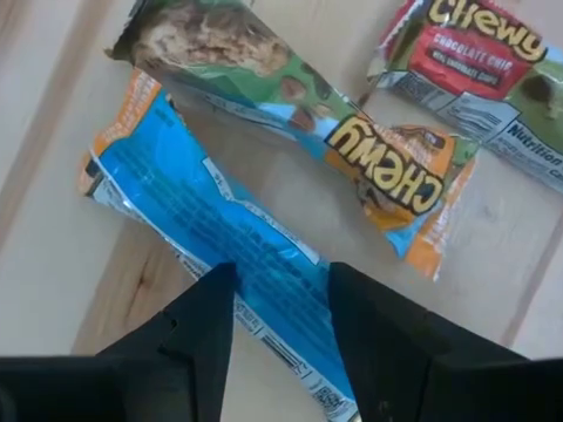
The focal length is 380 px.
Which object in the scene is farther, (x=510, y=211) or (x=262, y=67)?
(x=510, y=211)

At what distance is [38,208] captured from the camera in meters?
0.122

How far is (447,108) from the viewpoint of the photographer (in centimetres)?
12.1

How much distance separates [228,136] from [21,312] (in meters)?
0.093

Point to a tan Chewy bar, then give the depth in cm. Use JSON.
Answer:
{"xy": [340, 117], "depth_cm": 10.1}

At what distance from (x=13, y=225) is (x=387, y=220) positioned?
0.399ft

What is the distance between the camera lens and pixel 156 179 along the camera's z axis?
10.0 centimetres

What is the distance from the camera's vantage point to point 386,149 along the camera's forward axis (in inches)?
3.99

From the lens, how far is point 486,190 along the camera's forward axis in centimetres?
13.1

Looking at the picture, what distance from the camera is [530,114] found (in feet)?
0.374

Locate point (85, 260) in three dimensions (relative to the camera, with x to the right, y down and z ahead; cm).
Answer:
(-6.7, 1.7, 12.3)

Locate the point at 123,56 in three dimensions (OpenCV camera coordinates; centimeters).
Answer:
(-4.8, -4.7, 11.2)

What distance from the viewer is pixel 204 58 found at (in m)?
0.105

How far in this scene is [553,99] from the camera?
111mm

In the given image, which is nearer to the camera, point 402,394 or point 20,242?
point 402,394

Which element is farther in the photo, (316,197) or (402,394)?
(316,197)

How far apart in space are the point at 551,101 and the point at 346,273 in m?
0.075

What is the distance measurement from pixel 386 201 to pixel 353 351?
40 millimetres
